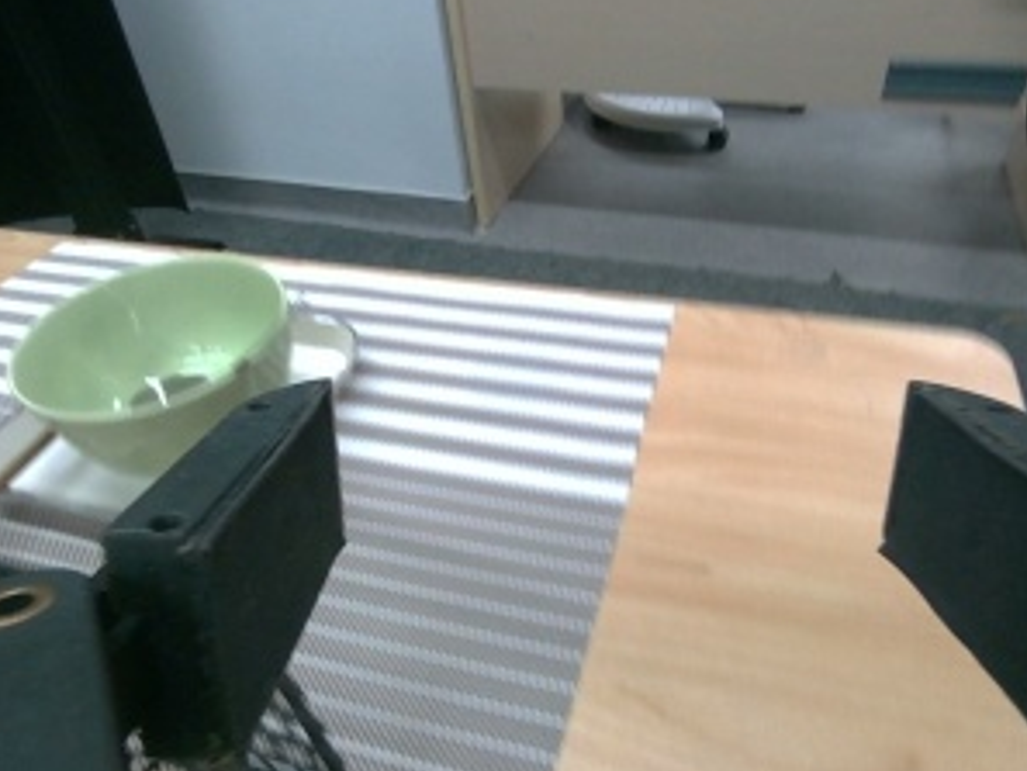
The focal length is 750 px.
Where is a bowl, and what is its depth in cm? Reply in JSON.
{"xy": [160, 347], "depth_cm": 39.2}
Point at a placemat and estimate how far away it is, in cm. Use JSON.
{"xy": [496, 399], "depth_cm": 38.6}
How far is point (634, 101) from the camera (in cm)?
189.1
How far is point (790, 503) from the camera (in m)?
0.325
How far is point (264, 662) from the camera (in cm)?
7.3
